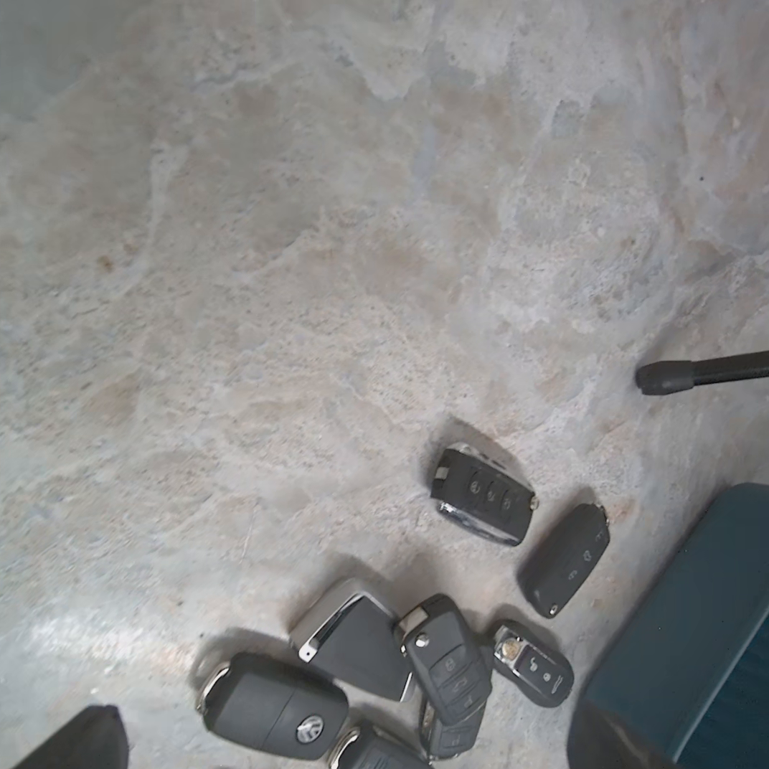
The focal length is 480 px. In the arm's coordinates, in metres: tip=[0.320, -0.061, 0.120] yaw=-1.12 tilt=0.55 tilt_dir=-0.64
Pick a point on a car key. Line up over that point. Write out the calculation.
Car key: pixel (270, 705)
Going straight down, the gripper lands at: (217, 529)
Gap right in the picture ≈ 0.014 m
Gap up in the picture ≈ -0.069 m
Picture right, in the arm's axes = (cos(yaw), sin(yaw)) = (cos(-1.12), sin(-1.12)) = (0.436, -0.900)
Picture up, in the arm's axes = (-sin(yaw), cos(yaw)) = (0.900, 0.436)
Move = gap right * picture right + gap up * picture up = 0.014 * (0.436, -0.900) + (-0.069) * (0.900, 0.436) = (-0.056, -0.043) m
Goal = tip + move = (0.320, -0.061) + (-0.056, -0.043) = (0.264, -0.104) m
Distance to move = sqrt((-0.056)^2 + (-0.043)^2) = 0.071 m
Lined up before the move (within 0.02 m)? 0.071 >= 0.02, so no
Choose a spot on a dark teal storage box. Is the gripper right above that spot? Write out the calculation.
Dark teal storage box: pixel (719, 669)
Going straight down, the gripper lands at: (217, 529)
Gap right in the picture ≈ 0.263 m
Gap up in the picture ≈ -0.106 m
Picture right, in the arm's axes = (cos(yaw), sin(yaw)) = (cos(-1.12), sin(-1.12)) = (0.436, -0.900)
Picture up, in the arm's axes = (-sin(yaw), cos(yaw)) = (0.900, 0.436)
Move = gap right * picture right + gap up * picture up = 0.263 * (0.436, -0.900) + (-0.106) * (0.900, 0.436) = (0.019, -0.283) m
Goal = tip + move = (0.320, -0.061) + (0.019, -0.283) = (0.339, -0.344) m
Distance to move = sqrt(0.019^2 + (-0.283)^2) = 0.284 m
Lined up (within 0.02 m)? 0.284 >= 0.02, so no
